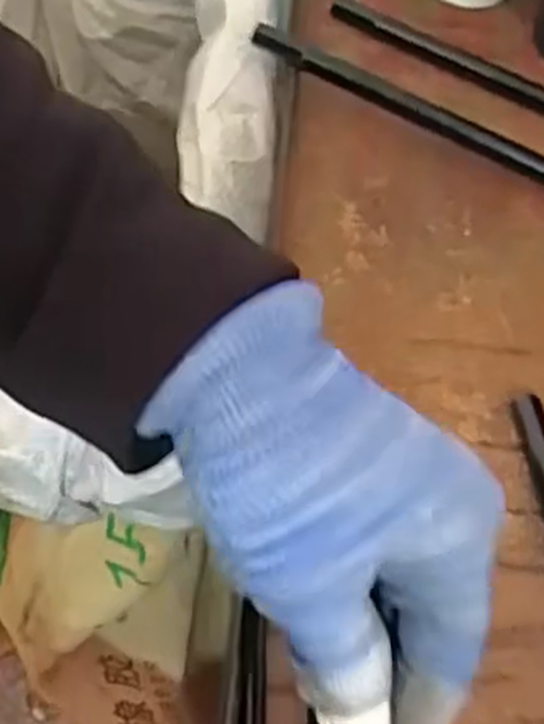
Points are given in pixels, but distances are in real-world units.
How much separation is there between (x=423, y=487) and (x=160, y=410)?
0.066 m

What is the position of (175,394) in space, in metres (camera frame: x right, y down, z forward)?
(-0.023, 0.008, 0.221)

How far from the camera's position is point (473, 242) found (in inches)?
17.00

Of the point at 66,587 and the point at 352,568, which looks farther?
the point at 66,587

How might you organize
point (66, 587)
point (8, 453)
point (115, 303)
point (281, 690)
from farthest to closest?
point (66, 587), point (8, 453), point (281, 690), point (115, 303)

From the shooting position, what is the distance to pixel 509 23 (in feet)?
1.708

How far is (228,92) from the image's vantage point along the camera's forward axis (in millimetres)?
479

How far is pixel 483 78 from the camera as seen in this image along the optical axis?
48.9cm

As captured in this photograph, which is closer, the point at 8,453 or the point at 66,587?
the point at 8,453

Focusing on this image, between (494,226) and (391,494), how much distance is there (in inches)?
9.86

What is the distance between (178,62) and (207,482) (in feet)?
1.452

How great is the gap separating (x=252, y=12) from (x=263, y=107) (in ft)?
0.185

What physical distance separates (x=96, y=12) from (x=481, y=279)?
0.303 m

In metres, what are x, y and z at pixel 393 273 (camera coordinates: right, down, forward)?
(0.055, -0.041, 0.422)

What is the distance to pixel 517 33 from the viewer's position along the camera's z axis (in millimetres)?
518

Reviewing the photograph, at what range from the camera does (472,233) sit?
434mm

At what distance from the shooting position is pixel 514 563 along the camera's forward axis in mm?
348

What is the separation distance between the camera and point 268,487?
21.4 cm

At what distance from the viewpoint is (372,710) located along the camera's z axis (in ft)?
0.764

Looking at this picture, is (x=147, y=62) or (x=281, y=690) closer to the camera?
(x=281, y=690)

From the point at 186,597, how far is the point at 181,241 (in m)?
0.405

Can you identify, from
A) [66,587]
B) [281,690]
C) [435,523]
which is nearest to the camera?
[435,523]

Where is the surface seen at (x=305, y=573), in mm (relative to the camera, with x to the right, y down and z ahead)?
(8, 49, 214)
